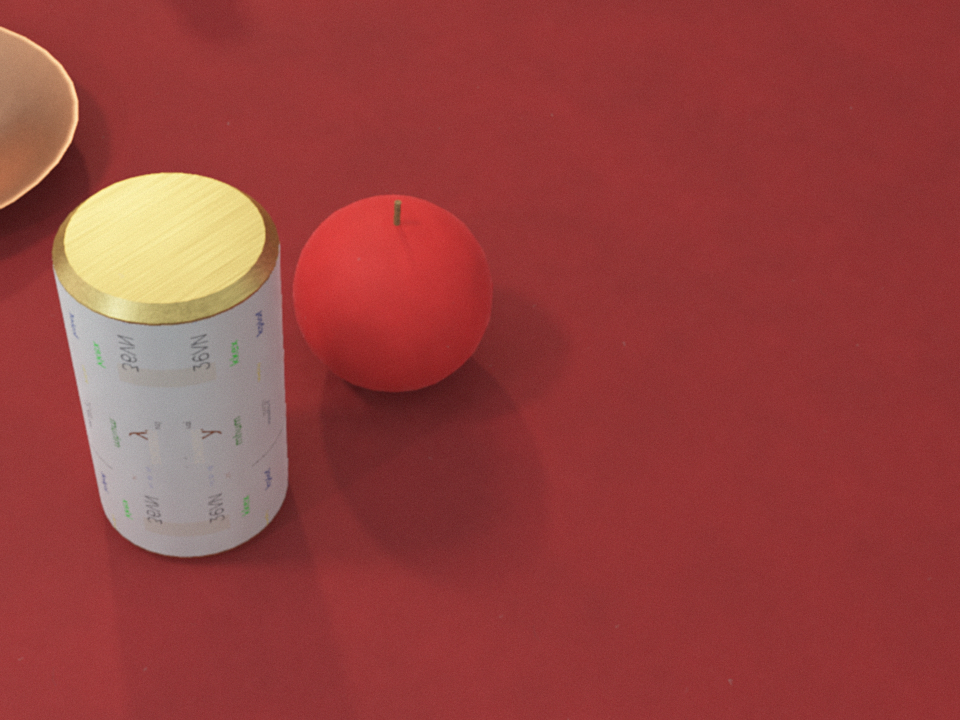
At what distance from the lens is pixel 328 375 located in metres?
0.522

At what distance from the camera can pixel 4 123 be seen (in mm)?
604

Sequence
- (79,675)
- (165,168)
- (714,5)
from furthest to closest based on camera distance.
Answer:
(714,5) > (165,168) > (79,675)

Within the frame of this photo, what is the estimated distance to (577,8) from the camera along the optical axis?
0.724m

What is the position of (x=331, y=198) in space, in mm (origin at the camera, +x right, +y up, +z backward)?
(-67, 73, -596)

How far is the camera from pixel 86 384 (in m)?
0.404

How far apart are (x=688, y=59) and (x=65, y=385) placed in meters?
0.371

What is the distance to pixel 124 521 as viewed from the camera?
17.62 inches

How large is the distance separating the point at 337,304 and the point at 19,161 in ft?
0.646

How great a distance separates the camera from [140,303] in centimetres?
37.0

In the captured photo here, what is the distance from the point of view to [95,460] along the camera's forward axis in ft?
1.439

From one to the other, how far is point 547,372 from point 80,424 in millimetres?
182

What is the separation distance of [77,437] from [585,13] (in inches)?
14.94

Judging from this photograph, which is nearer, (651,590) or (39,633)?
(39,633)

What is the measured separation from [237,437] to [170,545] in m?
0.056

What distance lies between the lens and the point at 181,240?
389mm

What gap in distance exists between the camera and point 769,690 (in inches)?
17.34

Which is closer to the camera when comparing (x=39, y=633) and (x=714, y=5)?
(x=39, y=633)

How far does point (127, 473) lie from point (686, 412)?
0.722 ft

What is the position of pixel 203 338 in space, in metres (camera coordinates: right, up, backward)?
(-0.080, 0.006, -0.379)

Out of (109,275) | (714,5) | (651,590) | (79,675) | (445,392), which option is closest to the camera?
(109,275)

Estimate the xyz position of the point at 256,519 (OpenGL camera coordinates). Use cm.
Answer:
(-7.7, -5.5, -45.5)

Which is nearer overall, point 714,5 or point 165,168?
point 165,168
